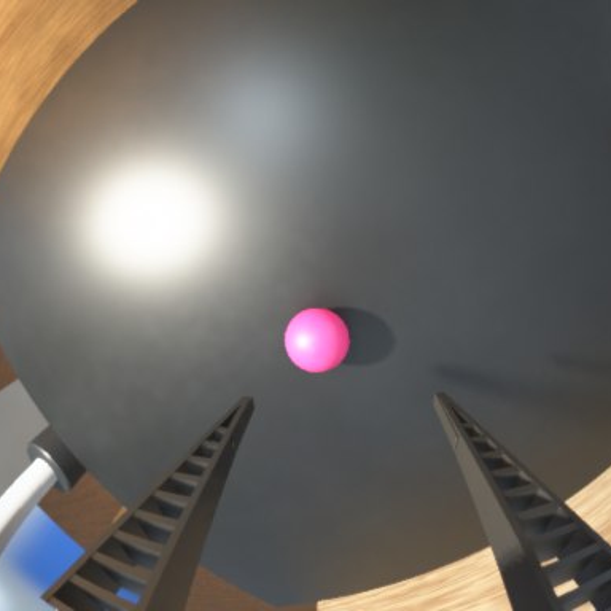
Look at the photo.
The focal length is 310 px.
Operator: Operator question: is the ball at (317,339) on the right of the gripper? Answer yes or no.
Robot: no
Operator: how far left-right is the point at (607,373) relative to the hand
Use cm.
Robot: Best guess: 26.7cm right.
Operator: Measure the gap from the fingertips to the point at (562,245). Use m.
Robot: That's about 0.204m.
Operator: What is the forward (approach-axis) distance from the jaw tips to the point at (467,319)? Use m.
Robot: The point at (467,319) is 0.092m ahead.
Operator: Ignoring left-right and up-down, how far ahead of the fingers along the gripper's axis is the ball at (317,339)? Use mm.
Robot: Close to 53mm.
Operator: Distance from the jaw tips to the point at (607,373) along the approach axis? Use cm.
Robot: 9.1cm forward.
